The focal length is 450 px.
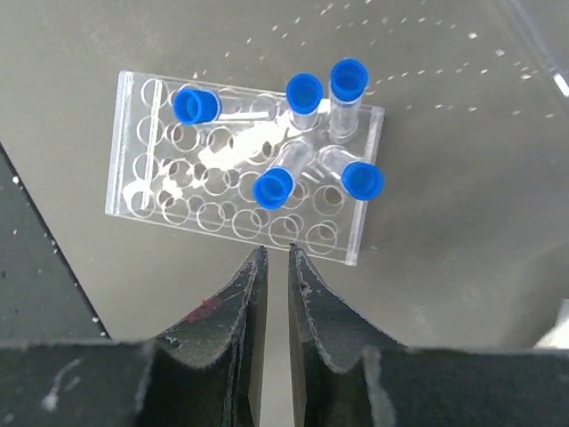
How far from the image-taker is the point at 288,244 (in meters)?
0.25

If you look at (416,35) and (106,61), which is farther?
(106,61)

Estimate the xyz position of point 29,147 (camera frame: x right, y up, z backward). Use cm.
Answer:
(-16.0, 4.1, -27.9)

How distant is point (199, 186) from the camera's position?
0.24 m

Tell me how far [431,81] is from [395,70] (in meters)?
0.02

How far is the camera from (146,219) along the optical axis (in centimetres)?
23.5

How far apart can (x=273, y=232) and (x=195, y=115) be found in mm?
106

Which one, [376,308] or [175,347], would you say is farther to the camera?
[376,308]

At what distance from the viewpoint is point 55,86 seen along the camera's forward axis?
0.27 meters

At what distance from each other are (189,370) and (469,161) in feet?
0.71

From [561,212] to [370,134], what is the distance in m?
0.10

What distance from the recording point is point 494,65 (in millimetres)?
219

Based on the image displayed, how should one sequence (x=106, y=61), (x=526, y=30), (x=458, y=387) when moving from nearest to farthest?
(x=458, y=387), (x=526, y=30), (x=106, y=61)

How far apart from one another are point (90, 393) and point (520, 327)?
24.9 centimetres

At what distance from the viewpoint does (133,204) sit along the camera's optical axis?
0.763ft

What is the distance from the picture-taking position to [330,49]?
0.768 ft

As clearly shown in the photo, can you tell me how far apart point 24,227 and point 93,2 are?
14.6cm

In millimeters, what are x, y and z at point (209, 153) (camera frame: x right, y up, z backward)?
(-38, 31, -230)

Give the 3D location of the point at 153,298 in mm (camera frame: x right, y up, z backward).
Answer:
(-80, -52, -275)

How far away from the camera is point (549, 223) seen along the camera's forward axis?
22.4 cm

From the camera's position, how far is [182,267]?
10.58 inches

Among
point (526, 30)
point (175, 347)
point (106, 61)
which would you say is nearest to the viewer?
point (175, 347)

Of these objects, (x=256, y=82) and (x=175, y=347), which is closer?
(x=175, y=347)
